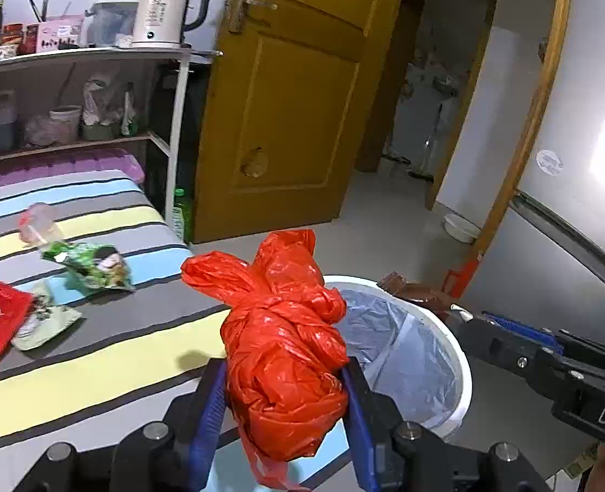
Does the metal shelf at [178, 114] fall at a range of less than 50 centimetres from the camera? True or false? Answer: False
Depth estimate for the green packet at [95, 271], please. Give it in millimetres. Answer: 220 millimetres
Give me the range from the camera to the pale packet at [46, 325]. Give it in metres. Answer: 0.18 metres
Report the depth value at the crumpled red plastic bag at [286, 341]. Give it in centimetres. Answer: 11 centimetres
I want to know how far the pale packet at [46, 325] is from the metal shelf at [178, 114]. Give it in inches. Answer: 33 inches
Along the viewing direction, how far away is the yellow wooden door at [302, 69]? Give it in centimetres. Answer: 114 centimetres
